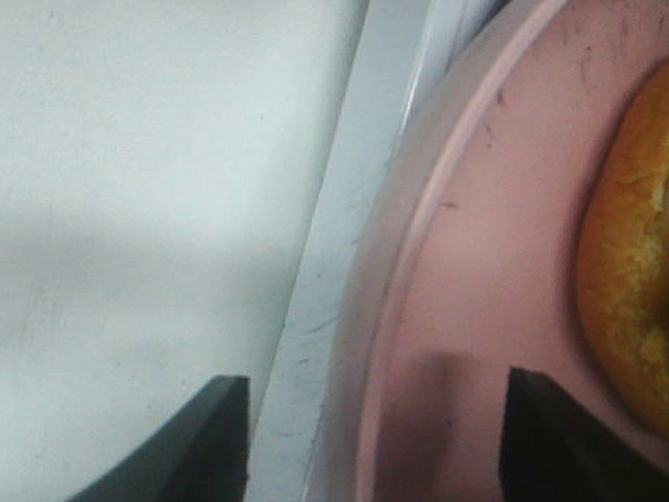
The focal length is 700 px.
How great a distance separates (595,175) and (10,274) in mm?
139

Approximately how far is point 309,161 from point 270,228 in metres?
0.022

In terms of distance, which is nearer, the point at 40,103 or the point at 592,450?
the point at 592,450

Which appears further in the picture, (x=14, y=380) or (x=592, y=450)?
(x=14, y=380)

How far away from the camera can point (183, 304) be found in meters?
0.187

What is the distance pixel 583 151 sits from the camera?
16.4cm

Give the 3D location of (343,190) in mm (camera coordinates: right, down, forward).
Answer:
(2, -14, 161)

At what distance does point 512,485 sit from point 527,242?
2.61 inches

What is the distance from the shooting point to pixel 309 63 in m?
0.189

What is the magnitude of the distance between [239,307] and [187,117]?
52 mm

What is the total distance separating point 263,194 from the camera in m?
0.191

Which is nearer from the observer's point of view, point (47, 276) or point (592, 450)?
point (592, 450)

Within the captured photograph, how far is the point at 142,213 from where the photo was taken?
17.7cm

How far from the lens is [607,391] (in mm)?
181

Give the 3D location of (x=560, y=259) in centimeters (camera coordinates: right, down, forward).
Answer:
(5.5, 0.2, 16.9)

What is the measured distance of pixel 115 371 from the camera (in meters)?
0.182

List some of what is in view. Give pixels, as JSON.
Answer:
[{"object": "plate", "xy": [489, 214]}]

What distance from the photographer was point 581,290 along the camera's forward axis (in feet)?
0.546
